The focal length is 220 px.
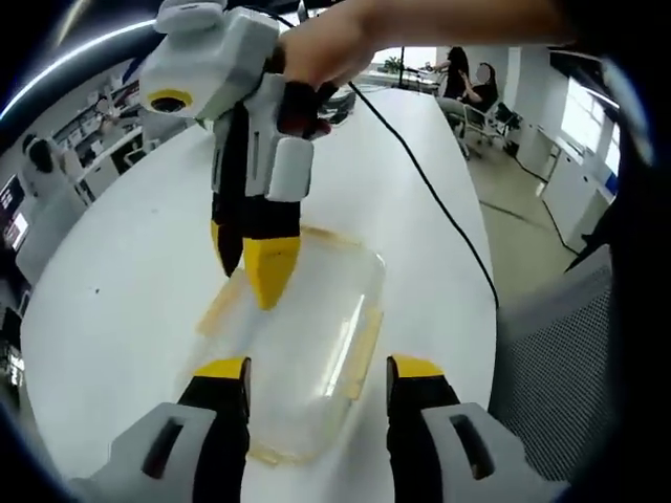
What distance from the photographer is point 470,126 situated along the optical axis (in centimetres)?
197.7

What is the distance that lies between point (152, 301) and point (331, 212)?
284 millimetres

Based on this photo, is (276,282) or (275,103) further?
(276,282)

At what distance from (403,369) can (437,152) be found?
530 millimetres

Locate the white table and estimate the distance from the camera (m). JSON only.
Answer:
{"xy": [136, 261], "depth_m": 0.269}

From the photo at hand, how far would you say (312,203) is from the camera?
12.95 inches

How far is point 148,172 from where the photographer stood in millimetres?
517

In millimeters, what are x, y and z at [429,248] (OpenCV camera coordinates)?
(131, -6, 266)

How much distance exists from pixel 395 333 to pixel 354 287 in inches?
2.60

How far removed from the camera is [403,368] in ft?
0.297

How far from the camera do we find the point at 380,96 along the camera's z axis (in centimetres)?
89.2

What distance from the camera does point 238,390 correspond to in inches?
2.70

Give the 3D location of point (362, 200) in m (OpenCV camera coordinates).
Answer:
(0.052, -0.081, 0.330)

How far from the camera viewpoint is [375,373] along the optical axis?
6.92 inches

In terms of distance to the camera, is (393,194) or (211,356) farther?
(393,194)

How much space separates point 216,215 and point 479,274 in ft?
0.972

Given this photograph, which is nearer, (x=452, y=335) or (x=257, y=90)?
(x=257, y=90)

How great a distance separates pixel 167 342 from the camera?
190 mm

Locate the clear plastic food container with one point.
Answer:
(304, 335)
